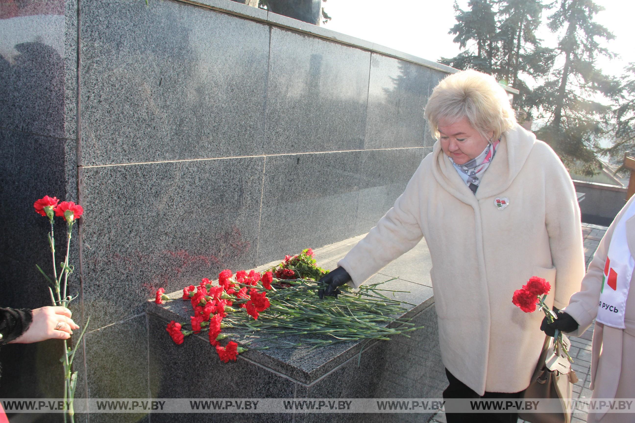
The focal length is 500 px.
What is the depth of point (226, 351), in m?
2.42
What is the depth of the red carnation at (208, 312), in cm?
262.7
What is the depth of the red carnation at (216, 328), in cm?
248.4
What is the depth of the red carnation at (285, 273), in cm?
322.1
